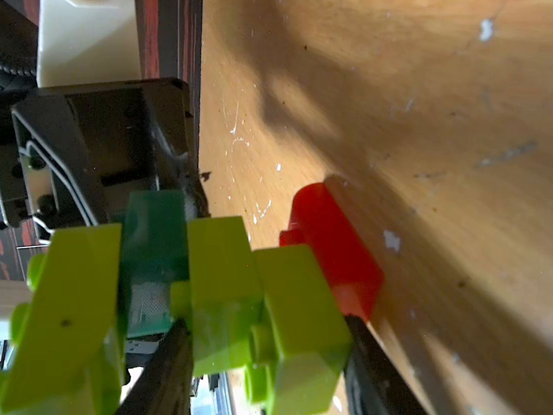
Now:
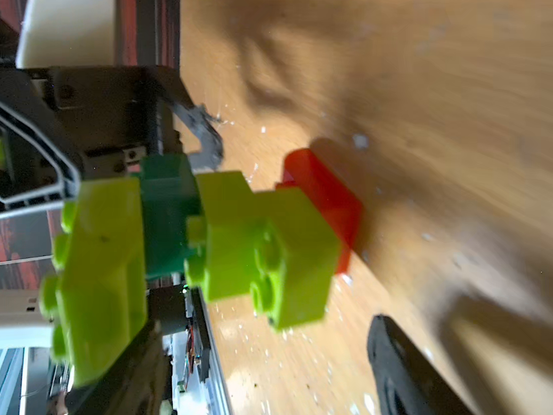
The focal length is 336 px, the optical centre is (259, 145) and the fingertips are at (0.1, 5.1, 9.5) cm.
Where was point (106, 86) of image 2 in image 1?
[110, 108]
